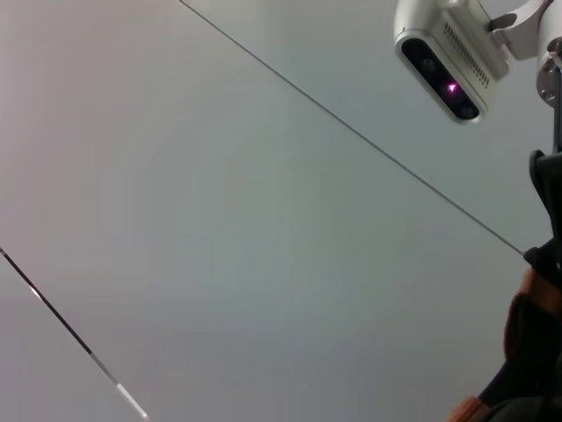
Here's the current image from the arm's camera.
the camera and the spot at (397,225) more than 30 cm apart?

Yes.

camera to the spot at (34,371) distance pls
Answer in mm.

About 528 mm from the camera.

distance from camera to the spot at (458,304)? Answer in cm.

That's 57 cm.

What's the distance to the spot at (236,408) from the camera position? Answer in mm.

Roughly 513 mm from the viewpoint.

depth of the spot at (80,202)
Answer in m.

Looks like 0.62 m.

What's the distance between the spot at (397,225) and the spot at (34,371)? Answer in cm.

Straight line: 41 cm.

